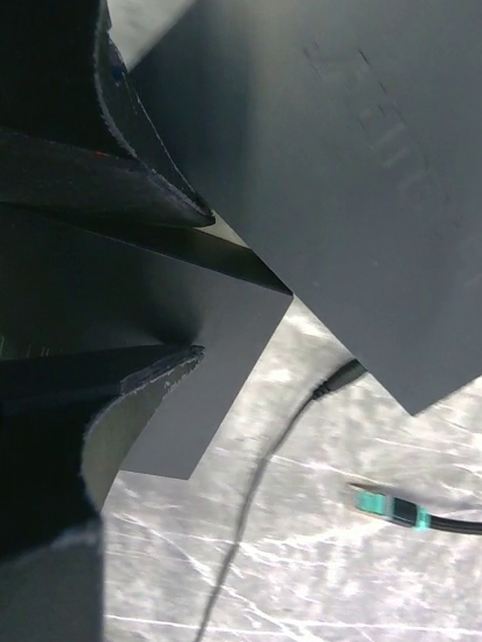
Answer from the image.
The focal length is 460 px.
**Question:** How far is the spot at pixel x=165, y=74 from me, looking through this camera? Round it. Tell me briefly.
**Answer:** It's about 4in away.

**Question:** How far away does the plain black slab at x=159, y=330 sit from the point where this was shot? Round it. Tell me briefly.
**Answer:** It's roughly 6in from the lens.

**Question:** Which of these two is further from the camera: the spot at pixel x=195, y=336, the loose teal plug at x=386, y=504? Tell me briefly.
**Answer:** Probably the loose teal plug at x=386, y=504.

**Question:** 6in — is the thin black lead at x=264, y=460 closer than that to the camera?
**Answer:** No.

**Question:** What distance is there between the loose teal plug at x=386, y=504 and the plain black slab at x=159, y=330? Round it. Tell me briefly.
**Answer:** That's roughly 7in.

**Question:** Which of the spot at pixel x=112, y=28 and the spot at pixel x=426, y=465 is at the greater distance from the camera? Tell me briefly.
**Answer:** The spot at pixel x=426, y=465, by depth.

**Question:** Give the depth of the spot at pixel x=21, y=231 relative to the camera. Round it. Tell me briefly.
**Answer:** I'd estimate 5in.

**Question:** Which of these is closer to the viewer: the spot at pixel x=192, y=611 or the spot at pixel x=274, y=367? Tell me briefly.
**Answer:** The spot at pixel x=274, y=367 is closer.

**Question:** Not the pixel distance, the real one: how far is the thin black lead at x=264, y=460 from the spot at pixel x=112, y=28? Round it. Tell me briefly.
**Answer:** 8in

